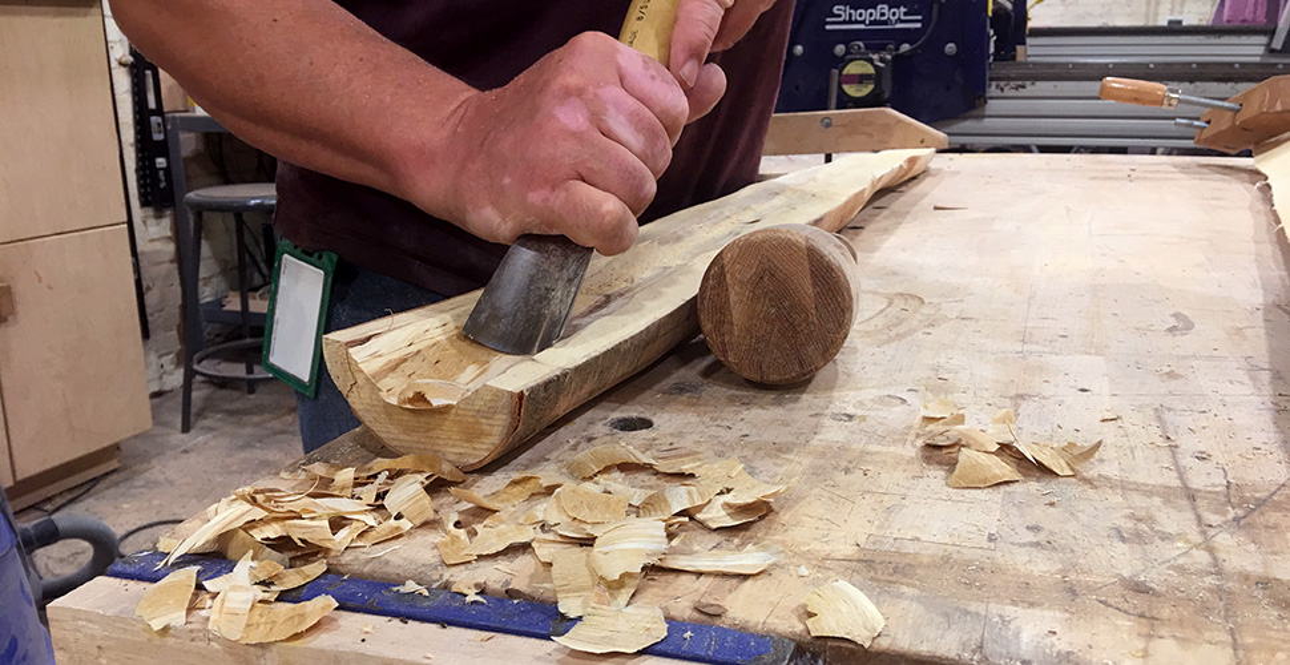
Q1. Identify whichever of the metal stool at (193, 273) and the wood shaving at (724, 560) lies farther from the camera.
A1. the metal stool

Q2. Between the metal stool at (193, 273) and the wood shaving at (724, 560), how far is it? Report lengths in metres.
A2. 2.49m

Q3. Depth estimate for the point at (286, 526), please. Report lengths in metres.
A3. 0.74m

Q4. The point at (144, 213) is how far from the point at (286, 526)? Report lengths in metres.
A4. 2.68m

